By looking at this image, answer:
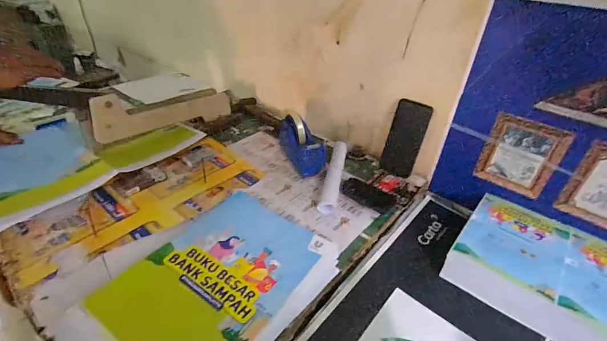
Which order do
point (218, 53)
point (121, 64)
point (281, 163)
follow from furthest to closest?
1. point (121, 64)
2. point (218, 53)
3. point (281, 163)

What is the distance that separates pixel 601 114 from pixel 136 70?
1.96m

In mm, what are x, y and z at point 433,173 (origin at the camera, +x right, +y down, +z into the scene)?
(305, 6, 769)

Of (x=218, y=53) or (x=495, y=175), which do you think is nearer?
(x=495, y=175)

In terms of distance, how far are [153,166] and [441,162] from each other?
66.8cm

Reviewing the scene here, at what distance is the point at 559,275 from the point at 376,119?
46.4cm

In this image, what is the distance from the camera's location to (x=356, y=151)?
32.93 inches

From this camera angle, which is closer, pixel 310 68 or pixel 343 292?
pixel 343 292

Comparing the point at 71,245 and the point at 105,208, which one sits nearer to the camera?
the point at 71,245

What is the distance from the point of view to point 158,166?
0.77 metres

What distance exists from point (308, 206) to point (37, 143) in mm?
791

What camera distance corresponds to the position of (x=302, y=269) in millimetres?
523

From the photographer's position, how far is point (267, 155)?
847 mm

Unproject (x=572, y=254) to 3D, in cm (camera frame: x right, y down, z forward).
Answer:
(47.0, 14.6, 57.0)

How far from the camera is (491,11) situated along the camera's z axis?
57.8cm

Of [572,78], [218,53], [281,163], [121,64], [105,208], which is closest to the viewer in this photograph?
[572,78]

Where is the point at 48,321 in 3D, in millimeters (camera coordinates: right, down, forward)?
(-346, 206, 444)

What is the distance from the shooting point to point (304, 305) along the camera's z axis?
1.601 feet

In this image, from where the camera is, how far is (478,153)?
689 mm

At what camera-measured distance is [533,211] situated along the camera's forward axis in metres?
0.65

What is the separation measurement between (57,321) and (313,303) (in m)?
0.35

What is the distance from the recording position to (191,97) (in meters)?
0.93

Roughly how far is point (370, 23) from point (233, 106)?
52.8cm
